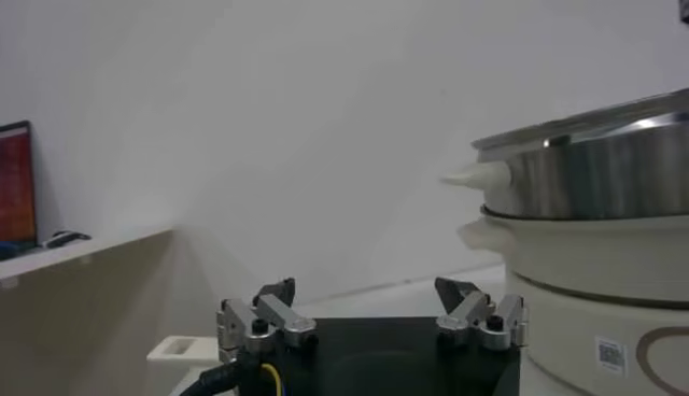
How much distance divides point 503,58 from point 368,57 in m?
0.233

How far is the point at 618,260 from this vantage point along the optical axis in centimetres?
23.4

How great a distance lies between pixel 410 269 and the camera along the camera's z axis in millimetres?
660

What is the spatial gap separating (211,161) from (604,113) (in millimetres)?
613

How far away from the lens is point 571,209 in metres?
0.246

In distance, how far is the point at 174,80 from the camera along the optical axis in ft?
2.156

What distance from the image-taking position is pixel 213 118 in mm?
658

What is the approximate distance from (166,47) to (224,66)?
0.117 meters

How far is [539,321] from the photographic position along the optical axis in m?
0.297

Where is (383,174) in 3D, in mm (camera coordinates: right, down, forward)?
(65, -48, 644)

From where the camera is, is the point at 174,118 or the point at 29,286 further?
the point at 29,286

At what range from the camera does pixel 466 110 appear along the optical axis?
2.041 feet

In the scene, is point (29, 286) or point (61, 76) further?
point (29, 286)

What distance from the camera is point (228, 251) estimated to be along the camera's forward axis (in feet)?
2.242

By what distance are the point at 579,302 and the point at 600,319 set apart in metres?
0.017

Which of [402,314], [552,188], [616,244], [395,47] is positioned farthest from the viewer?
[395,47]

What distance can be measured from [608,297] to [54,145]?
89.9 centimetres

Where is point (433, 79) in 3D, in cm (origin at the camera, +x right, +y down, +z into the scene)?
(15.0, -21.5, 62.1)

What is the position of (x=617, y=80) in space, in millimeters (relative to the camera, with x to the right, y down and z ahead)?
(462, -208, 600)

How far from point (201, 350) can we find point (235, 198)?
1.197ft

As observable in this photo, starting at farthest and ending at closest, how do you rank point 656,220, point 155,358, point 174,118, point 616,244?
point 174,118 → point 155,358 → point 616,244 → point 656,220

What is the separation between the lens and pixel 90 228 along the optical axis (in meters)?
0.699
